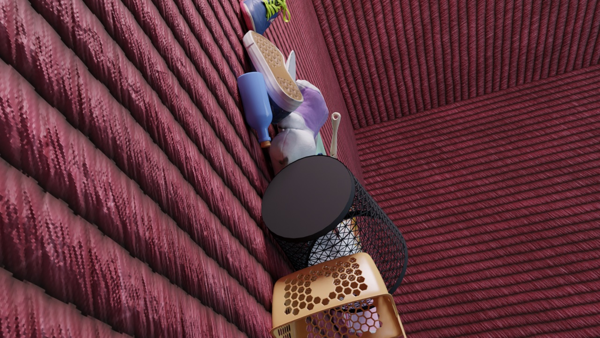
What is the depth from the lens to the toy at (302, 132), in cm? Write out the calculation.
Edge pixels: (305, 80), (275, 174)
Actual span across the view ≈ 20.0 cm
Span in the image = √((305 − 275)² + (174 − 80)²) = 99 px
Focal length ≈ 430 px
Depth = focal length × actual span ÷ span in the image = 430 × 20.0 ÷ 99 = 86.9 cm
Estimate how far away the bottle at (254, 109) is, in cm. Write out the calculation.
Edge pixels: (248, 72), (266, 147)
Actual span across the view ≈ 13.6 cm
Span in the image = √((266 − 248)² + (147 − 72)²) = 77 px
Depth = focal length × actual span ÷ span in the image = 430 × 13.6 ÷ 77 = 75.9 cm
